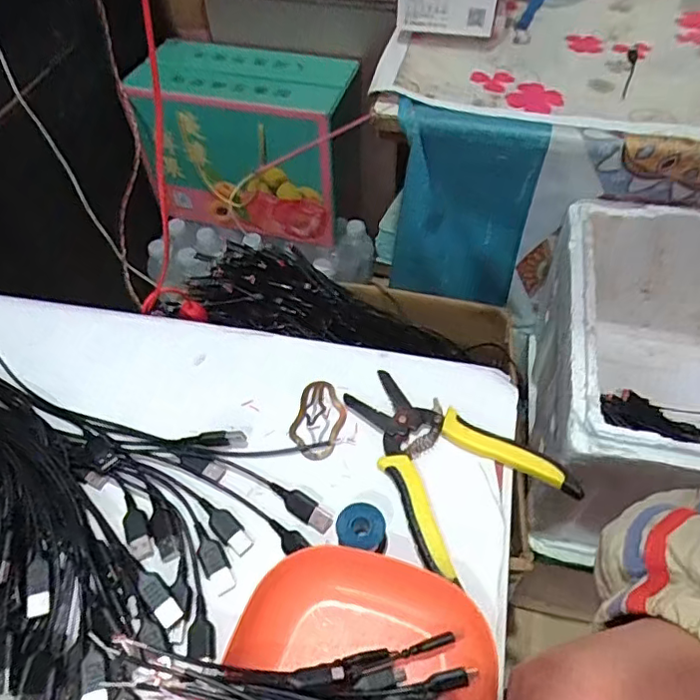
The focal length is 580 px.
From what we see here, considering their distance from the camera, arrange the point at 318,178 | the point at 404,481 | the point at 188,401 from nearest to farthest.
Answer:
1. the point at 404,481
2. the point at 188,401
3. the point at 318,178

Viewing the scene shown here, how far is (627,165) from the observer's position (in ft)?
2.072

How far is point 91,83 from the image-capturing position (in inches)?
30.11

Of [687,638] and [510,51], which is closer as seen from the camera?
[687,638]

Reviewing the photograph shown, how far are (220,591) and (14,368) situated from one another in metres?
0.260

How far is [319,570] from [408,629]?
6.0 cm

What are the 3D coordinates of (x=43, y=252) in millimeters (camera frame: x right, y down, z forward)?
(-376, -119, 706)

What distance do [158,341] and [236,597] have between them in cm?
22.0

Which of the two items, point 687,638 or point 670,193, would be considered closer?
point 687,638

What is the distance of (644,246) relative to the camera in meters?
0.704

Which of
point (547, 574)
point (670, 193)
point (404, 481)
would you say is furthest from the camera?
point (547, 574)

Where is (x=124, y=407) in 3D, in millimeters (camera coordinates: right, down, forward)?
(-172, 44, 439)

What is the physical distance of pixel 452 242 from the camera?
0.779m

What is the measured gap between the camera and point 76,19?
0.718 metres

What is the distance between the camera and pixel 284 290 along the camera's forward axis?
0.732m

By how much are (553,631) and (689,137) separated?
64.8 centimetres

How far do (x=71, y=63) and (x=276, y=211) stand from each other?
33.4 centimetres

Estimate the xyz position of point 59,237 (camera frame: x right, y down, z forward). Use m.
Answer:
(-0.369, -0.143, 0.732)

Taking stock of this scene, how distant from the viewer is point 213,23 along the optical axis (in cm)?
86.7

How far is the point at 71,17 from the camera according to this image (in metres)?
0.709

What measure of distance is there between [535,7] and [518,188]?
12.07 inches

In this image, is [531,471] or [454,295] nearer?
[531,471]

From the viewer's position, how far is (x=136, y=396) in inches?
17.47
